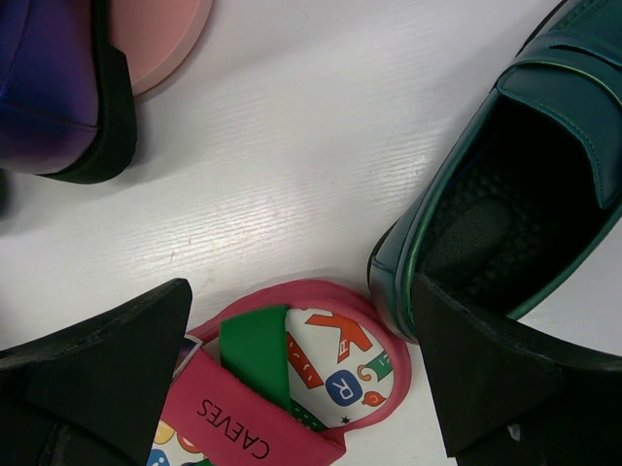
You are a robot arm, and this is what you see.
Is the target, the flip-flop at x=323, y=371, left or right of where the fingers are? right
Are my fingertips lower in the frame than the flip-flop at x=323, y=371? no
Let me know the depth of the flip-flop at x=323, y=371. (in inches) 9.6
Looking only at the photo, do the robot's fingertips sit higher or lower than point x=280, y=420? higher
